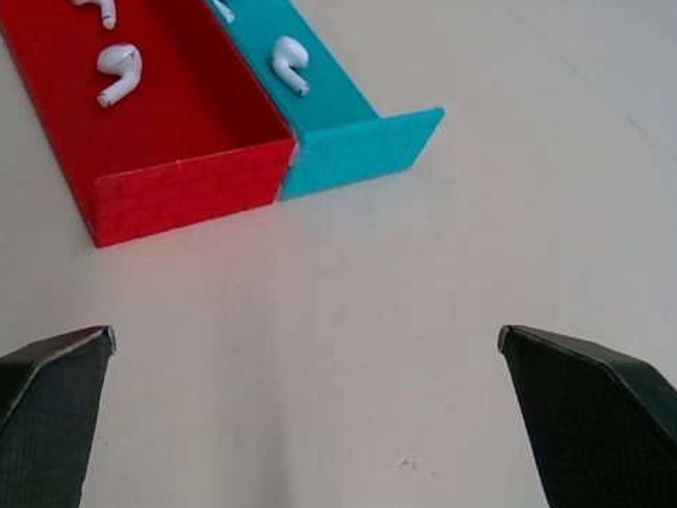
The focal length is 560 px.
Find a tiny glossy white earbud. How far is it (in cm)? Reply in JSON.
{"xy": [117, 61], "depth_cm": 23.8}
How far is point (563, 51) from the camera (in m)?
0.385
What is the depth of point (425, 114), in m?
0.239
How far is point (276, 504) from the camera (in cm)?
17.0
